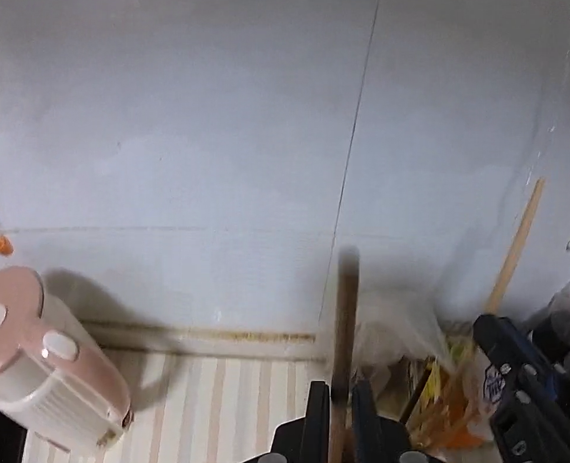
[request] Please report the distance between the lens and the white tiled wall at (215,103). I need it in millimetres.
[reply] 237
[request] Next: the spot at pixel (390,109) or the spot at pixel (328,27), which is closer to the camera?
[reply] spot at pixel (328,27)
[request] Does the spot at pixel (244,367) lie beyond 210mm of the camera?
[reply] yes
